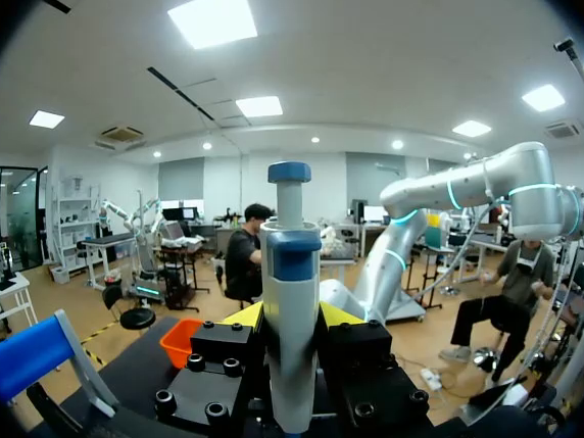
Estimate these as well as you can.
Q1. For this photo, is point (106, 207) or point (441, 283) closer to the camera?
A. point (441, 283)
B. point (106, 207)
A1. B

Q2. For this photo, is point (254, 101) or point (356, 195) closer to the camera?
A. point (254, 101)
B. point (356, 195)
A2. A

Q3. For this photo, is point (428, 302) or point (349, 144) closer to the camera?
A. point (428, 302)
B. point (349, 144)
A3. A

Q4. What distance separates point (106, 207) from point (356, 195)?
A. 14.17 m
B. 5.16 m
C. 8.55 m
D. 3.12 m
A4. B

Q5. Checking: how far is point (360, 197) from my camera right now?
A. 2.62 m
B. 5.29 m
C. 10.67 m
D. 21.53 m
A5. B

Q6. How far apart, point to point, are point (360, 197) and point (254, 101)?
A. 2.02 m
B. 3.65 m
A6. B

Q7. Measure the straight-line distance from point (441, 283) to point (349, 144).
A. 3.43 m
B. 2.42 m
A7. A

